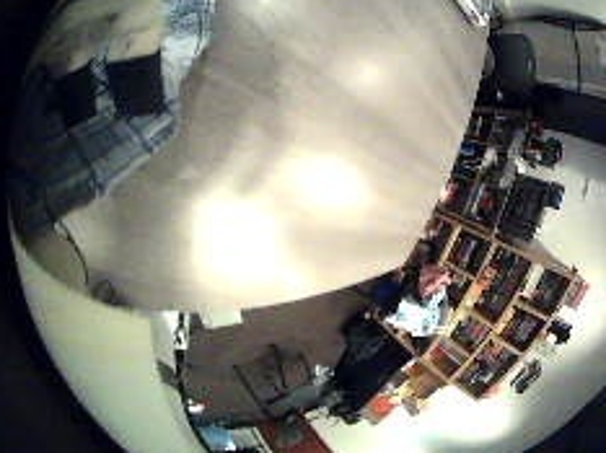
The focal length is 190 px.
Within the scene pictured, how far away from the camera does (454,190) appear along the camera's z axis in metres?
1.504

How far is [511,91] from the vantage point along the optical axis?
21.81 inches

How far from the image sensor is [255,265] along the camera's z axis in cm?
28.6

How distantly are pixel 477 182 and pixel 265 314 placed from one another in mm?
2083

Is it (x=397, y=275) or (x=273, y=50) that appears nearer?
(x=273, y=50)

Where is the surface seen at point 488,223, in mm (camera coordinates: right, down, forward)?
(1705, 71, 1309)

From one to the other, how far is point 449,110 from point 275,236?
43.6cm

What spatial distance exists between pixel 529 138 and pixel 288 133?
205.1 cm

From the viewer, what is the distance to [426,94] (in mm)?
251

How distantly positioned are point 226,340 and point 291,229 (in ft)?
5.273

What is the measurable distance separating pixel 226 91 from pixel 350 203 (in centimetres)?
22.9

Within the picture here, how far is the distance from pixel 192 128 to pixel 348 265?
0.326 meters

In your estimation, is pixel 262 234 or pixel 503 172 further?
pixel 503 172

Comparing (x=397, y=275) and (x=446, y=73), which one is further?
(x=397, y=275)

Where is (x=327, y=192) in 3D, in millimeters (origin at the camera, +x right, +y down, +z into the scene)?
(34, -47, 275)

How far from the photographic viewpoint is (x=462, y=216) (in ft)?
4.619

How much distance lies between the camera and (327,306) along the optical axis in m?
1.724

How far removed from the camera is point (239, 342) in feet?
5.014

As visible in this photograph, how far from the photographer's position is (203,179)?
207 millimetres

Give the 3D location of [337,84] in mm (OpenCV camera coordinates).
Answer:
(36, -178, 201)

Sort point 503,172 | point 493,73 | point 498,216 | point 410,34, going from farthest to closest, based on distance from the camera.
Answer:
point 503,172 > point 498,216 > point 493,73 > point 410,34

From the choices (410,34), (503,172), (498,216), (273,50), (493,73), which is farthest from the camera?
(503,172)

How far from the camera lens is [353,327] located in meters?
1.839
